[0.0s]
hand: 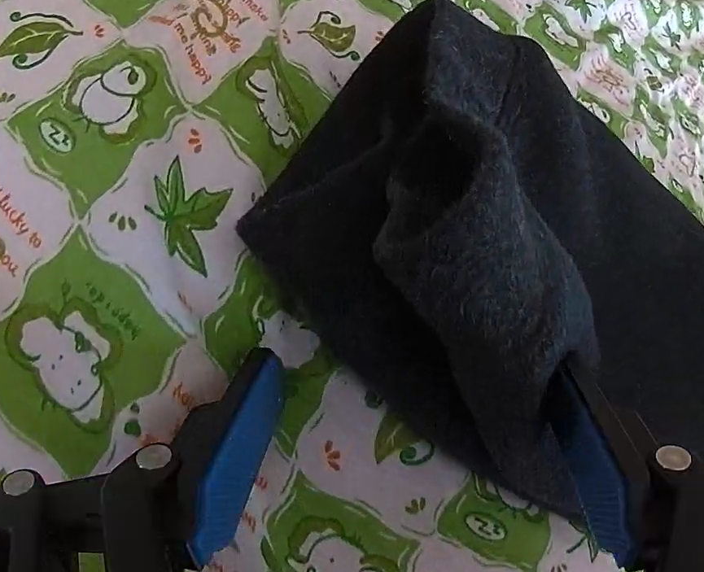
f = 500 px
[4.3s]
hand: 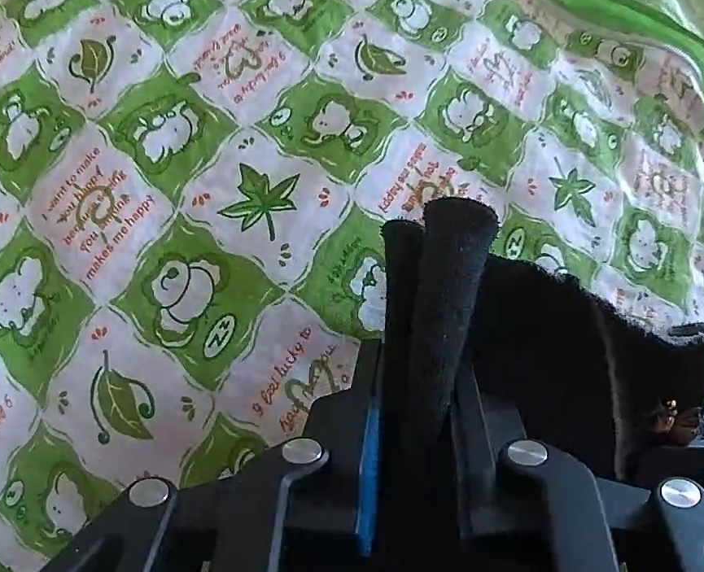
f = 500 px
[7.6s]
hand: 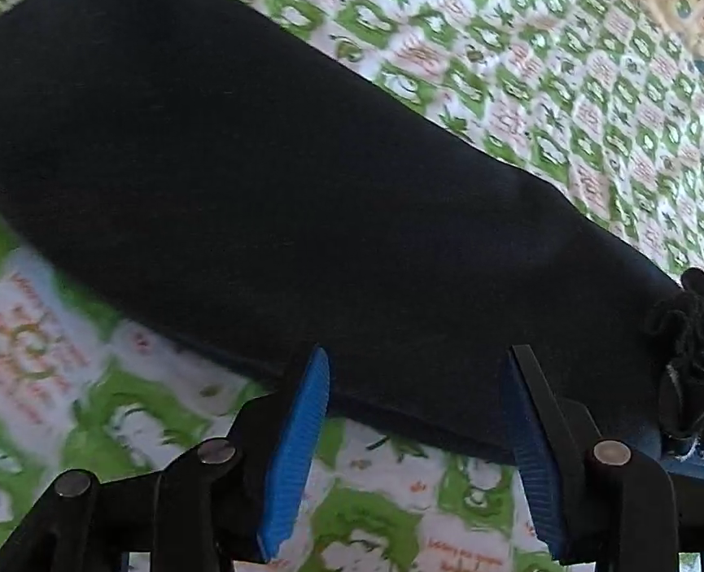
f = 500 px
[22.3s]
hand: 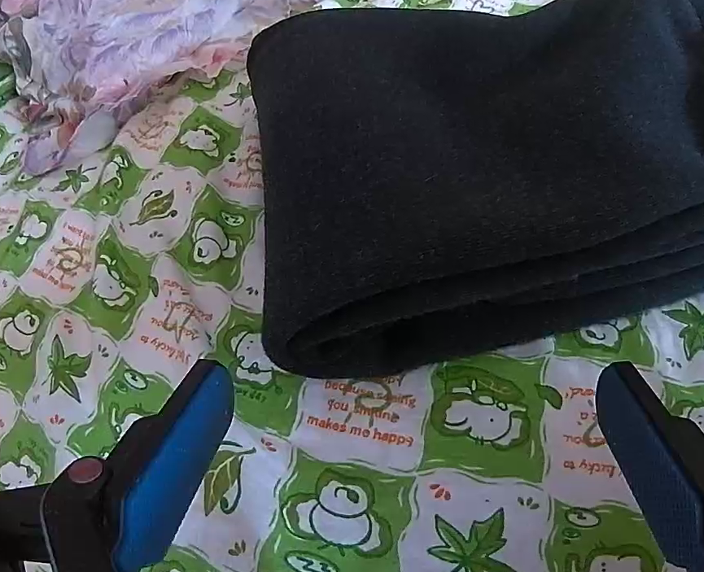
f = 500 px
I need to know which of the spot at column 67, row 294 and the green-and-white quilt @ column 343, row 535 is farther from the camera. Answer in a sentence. Measured from the camera, the farther of the spot at column 67, row 294 and the green-and-white quilt @ column 343, row 535 is the spot at column 67, row 294.
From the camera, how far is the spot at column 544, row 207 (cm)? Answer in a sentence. The image puts the spot at column 544, row 207 at a depth of 13.1 centimetres.
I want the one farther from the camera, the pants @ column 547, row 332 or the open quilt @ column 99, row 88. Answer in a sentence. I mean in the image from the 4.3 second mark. Out of the pants @ column 547, row 332 and the open quilt @ column 99, row 88, the one further from the camera is the open quilt.
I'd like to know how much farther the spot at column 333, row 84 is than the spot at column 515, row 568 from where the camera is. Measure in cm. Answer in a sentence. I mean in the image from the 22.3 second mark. Subtracting the depth of the spot at column 515, row 568 from that of the spot at column 333, row 84 gives 4.5 centimetres.
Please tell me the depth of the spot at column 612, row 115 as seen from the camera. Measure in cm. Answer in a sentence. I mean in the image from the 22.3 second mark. The camera sees the spot at column 612, row 115 at a depth of 14.1 centimetres.
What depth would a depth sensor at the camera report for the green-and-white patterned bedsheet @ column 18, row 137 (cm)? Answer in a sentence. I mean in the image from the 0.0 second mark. The estimated depth of the green-and-white patterned bedsheet @ column 18, row 137 from the camera is 10.9 centimetres.
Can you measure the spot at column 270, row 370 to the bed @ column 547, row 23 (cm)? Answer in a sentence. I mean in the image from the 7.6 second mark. The 3D distance between the spot at column 270, row 370 and the bed @ column 547, row 23 comes to 43.6 centimetres.
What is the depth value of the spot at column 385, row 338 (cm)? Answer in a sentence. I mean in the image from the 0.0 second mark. From where the picture was taken, the spot at column 385, row 338 is about 12.2 centimetres away.
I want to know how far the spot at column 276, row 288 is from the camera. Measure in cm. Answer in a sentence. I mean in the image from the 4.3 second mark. The range from the camera to the spot at column 276, row 288 is 15.4 centimetres.
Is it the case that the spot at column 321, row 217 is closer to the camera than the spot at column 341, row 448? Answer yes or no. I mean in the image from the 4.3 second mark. no
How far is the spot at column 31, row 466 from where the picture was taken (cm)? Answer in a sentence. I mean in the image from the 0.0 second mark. From the lens, the spot at column 31, row 466 is about 9.2 centimetres away.
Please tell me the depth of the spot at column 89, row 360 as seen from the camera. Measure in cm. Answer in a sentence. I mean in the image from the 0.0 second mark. The spot at column 89, row 360 sits 10.3 centimetres from the camera.
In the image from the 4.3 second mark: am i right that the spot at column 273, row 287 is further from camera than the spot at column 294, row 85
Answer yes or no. no
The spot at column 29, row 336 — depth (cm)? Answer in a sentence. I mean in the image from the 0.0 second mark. The depth of the spot at column 29, row 336 is 9.9 centimetres.
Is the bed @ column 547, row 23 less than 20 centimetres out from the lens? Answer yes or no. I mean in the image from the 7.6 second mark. no
